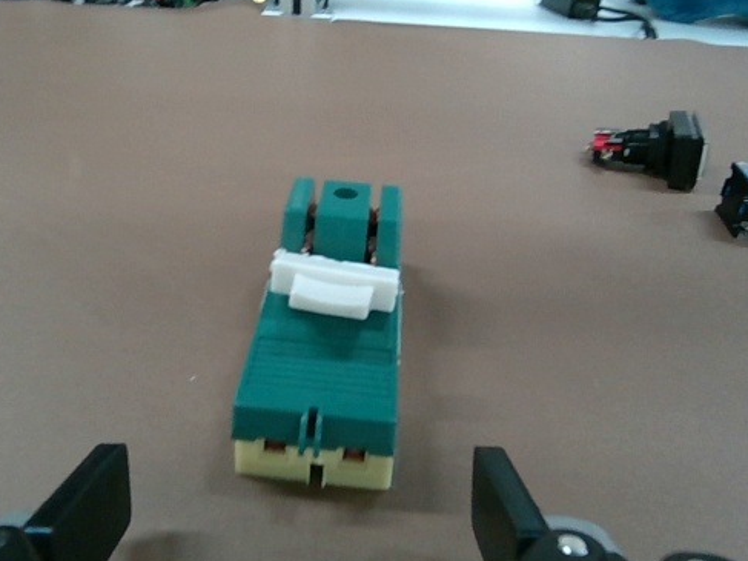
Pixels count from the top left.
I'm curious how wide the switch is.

42 mm

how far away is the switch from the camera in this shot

169 mm

